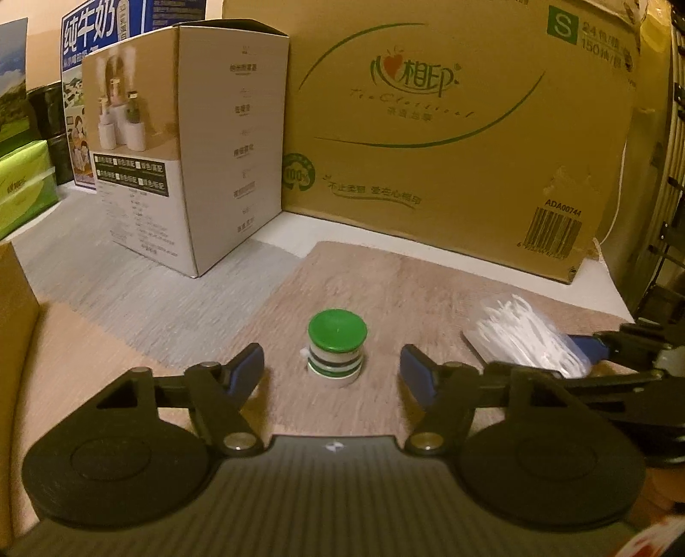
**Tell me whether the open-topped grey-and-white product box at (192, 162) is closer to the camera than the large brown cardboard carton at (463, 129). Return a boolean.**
true

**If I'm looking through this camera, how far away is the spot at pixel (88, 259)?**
22.8 cm from the camera.

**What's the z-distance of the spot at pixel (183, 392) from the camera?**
About 8.6 cm.

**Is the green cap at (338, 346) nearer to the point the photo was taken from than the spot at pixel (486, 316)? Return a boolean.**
true

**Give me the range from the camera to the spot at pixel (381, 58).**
Its depth is about 21.5 cm.

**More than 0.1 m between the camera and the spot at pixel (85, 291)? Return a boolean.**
true

